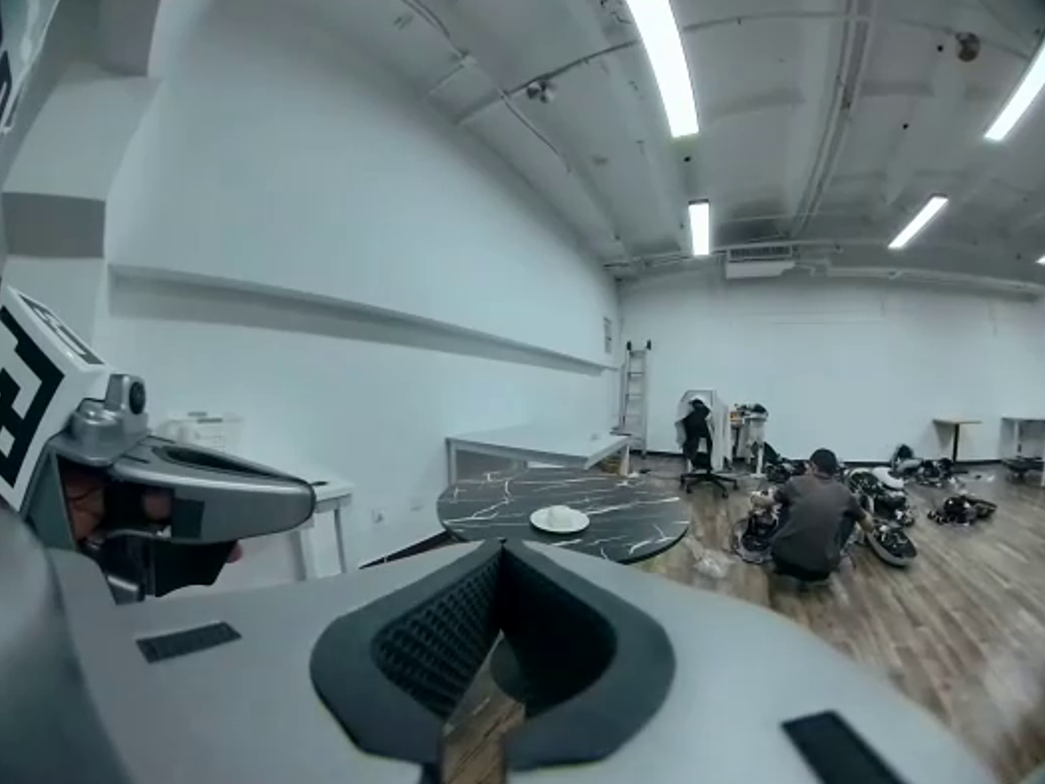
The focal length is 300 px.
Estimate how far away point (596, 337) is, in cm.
391.5
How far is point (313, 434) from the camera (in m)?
1.270
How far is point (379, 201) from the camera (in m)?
1.362
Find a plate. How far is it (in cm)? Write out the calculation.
Location: (562, 518)
Edge pixels: (530, 520), (588, 520)
Apparent size = 588 - 530 = 58 px
Physical size ≈ 15.5 cm
Depth = focal length · physical size / apparent size = 300 · 15.5 / 58 = 80.2 cm
